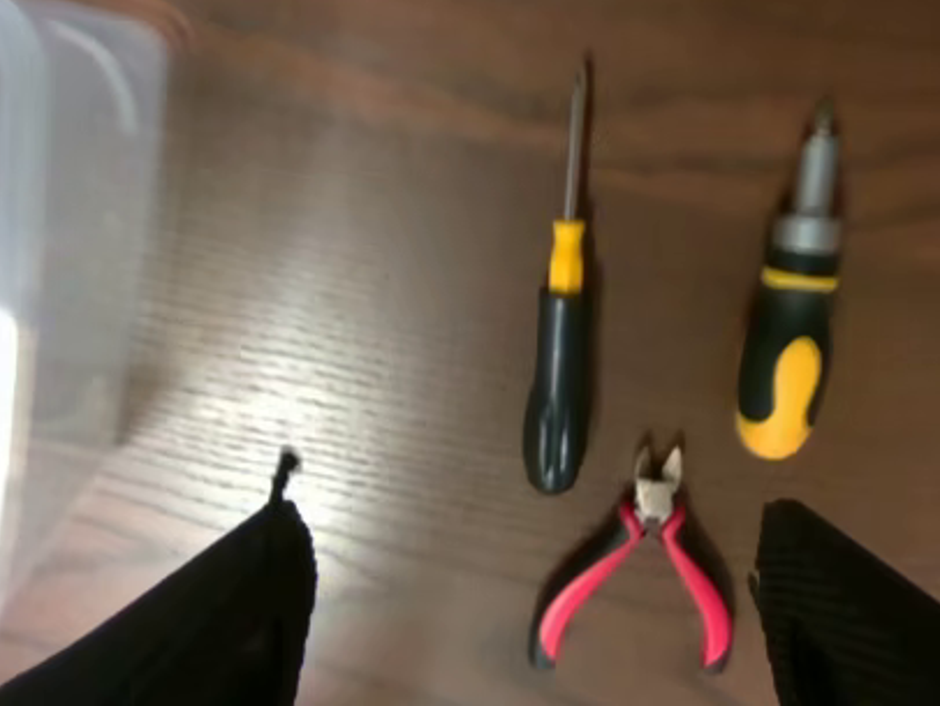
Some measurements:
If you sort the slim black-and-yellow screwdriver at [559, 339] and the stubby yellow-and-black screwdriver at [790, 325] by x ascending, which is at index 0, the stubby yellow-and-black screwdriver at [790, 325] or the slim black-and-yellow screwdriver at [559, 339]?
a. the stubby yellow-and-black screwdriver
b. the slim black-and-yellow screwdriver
b
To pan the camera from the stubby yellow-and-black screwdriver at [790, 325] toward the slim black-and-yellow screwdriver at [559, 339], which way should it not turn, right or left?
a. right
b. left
a
